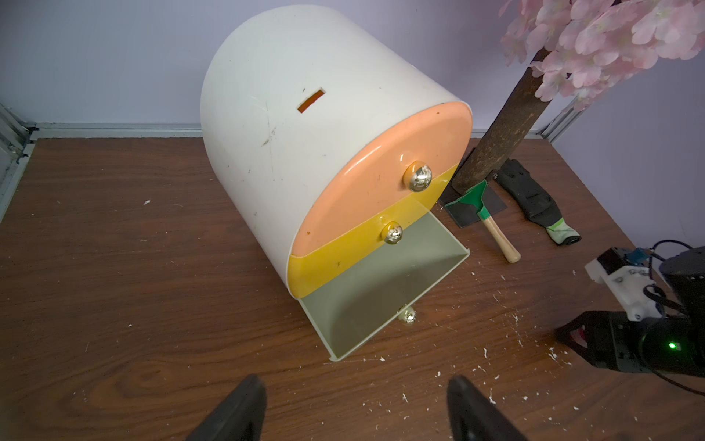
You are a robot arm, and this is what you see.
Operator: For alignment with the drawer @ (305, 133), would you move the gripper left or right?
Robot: Left
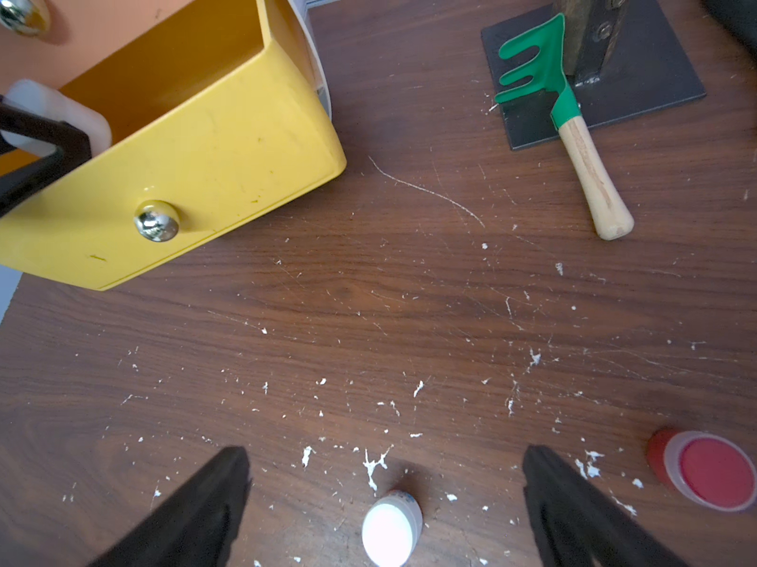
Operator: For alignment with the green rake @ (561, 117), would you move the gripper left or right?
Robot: Right
